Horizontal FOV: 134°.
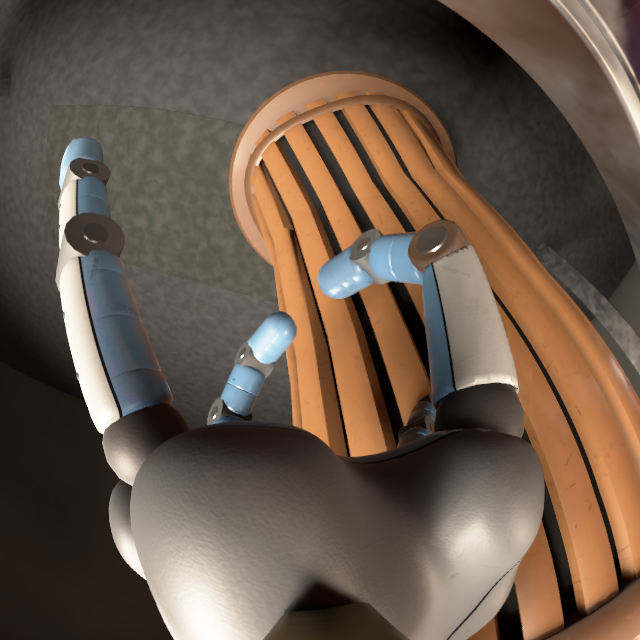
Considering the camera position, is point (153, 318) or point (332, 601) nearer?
point (332, 601)

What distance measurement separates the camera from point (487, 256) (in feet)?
0.852

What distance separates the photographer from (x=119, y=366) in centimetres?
4.9

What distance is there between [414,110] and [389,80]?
0.323 feet

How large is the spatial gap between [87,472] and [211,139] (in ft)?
7.605

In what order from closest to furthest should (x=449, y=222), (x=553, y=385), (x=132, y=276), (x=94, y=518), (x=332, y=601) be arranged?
(x=332, y=601)
(x=449, y=222)
(x=553, y=385)
(x=132, y=276)
(x=94, y=518)

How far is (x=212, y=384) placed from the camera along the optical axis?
5.040 feet

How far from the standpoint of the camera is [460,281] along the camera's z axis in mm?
70

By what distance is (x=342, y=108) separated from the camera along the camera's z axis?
44.0 cm

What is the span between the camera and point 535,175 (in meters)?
0.796

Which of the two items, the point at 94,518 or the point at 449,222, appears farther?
the point at 94,518

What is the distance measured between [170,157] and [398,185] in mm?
795

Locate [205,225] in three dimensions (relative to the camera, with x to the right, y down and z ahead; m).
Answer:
(-0.420, -0.347, 0.903)

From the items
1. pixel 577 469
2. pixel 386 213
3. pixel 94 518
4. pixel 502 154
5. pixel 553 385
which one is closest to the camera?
pixel 577 469

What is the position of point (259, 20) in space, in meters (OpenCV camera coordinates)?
(-0.181, -0.896, 0.446)

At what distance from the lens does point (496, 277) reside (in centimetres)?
24.3

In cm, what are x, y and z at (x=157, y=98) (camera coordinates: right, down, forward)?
(-52.8, -72.0, 56.9)

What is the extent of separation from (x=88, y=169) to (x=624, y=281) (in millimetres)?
2771

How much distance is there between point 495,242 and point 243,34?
0.907m

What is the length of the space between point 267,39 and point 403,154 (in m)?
0.640

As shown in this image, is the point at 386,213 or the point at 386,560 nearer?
the point at 386,560

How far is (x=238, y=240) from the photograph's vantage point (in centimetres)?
95.9

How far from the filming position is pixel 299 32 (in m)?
0.490
